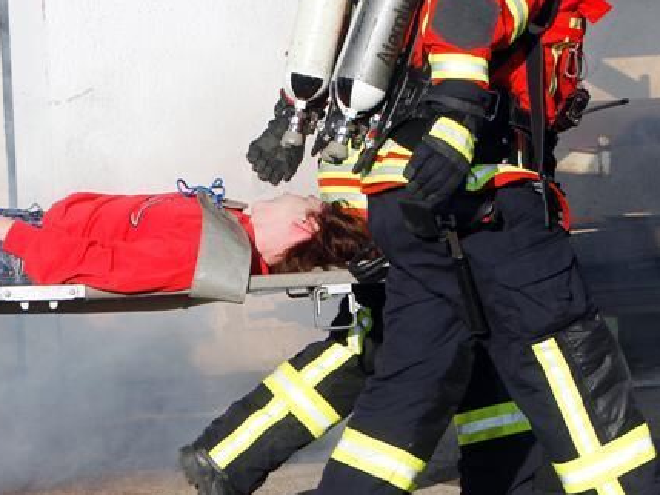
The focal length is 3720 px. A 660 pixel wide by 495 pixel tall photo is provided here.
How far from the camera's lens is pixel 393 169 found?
8.56 meters

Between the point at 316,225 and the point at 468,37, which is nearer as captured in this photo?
the point at 468,37

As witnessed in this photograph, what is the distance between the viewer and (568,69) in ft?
28.9

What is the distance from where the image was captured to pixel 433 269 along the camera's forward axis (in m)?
8.61

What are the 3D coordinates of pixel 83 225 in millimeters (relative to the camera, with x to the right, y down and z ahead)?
(-633, -57, 9559)

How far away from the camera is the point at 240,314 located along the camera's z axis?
46.9 ft

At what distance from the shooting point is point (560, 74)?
8780 mm

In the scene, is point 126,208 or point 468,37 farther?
point 126,208

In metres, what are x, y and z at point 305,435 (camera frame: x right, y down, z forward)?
(-0.06, 0.48, 9.55)

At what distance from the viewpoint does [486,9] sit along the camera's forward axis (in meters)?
7.99

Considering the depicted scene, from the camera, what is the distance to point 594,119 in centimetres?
1403

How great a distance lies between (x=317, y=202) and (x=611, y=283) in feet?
14.6

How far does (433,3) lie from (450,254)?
2.10 feet

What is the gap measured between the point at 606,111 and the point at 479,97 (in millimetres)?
6009

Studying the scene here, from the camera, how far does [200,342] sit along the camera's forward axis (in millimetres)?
14093

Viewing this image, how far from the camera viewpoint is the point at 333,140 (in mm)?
8777

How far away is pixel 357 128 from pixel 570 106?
632 mm

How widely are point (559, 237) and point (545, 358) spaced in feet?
1.07

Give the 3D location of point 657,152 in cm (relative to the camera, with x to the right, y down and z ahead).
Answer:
(129, -37, 1478)

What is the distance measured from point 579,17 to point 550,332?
79 centimetres
